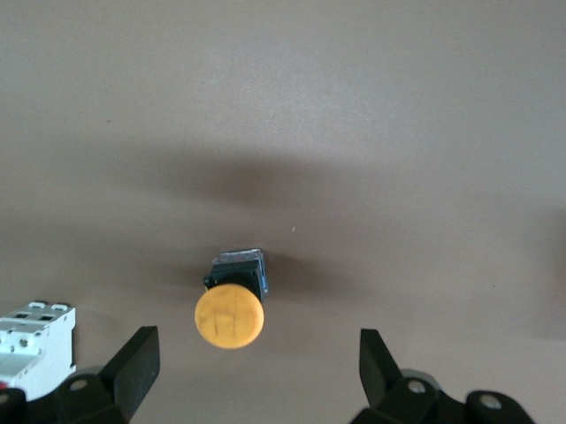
the yellow button at (x=229, y=314) L/R ... Left.
axial distance tip to the yellow button at (x=229, y=314) ... 27 mm.
